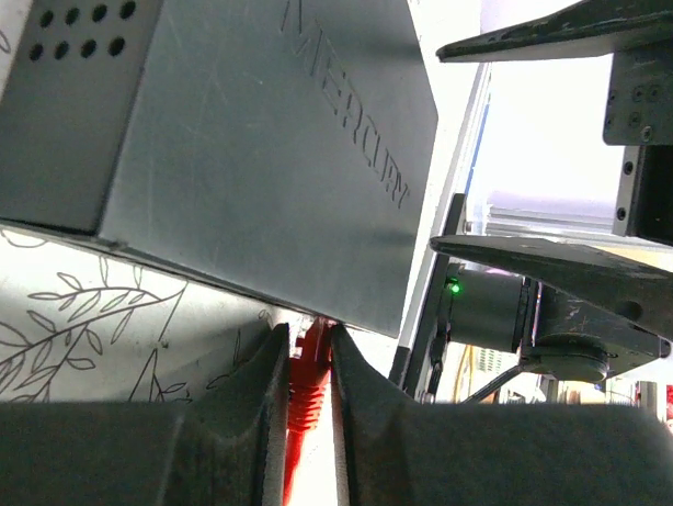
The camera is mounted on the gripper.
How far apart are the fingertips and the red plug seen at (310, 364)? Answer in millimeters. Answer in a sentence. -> The straight-line distance between the gripper tips and the red plug seen at (310, 364) is 14 mm.
